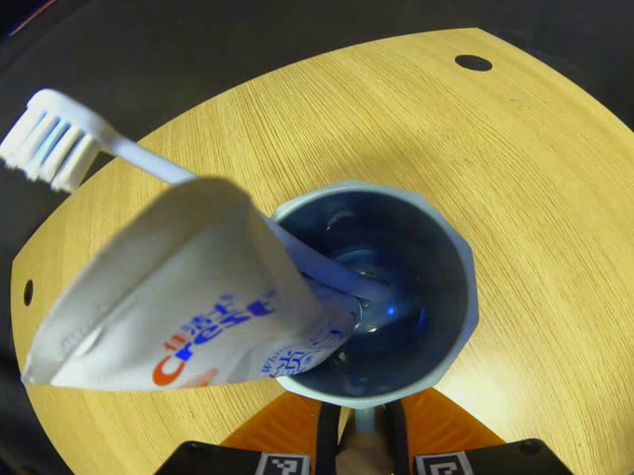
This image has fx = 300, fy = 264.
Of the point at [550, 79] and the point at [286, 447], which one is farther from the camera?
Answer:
point at [550, 79]
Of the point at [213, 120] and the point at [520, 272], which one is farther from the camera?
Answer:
point at [213, 120]
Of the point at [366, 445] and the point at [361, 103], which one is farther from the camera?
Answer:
point at [361, 103]
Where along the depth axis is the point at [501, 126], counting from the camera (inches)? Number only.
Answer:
10.3
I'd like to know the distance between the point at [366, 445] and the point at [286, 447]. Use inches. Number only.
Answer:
1.1
